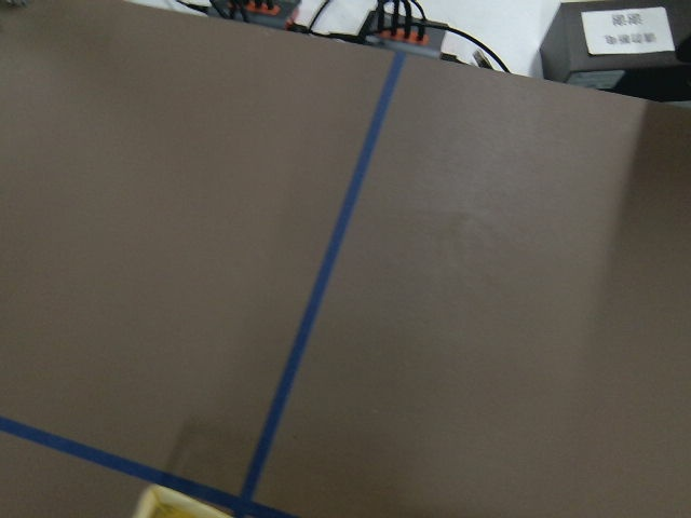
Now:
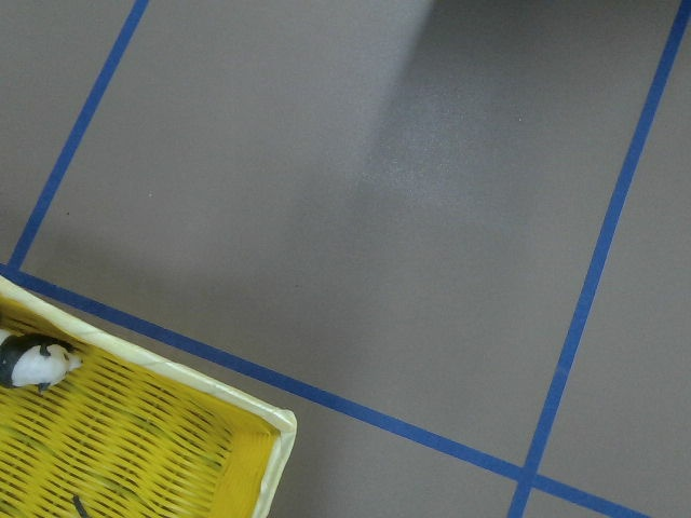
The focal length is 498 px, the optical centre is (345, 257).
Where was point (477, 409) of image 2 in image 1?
out of view
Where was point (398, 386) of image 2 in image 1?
out of view
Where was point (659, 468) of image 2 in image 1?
out of view
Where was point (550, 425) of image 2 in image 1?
out of view
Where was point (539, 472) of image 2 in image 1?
out of view
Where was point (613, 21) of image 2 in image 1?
out of view
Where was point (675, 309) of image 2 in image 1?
out of view
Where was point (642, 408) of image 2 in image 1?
out of view
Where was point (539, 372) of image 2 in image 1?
out of view
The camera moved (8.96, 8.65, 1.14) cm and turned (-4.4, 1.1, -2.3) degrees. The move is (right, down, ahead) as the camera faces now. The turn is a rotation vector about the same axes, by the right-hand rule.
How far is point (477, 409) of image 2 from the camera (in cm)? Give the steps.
Same point in image 1: out of view, so can't triangulate
Depth ≈ 35.6 cm
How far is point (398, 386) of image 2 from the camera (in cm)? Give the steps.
Same point in image 1: out of view, so can't triangulate
Depth ≈ 35.8 cm
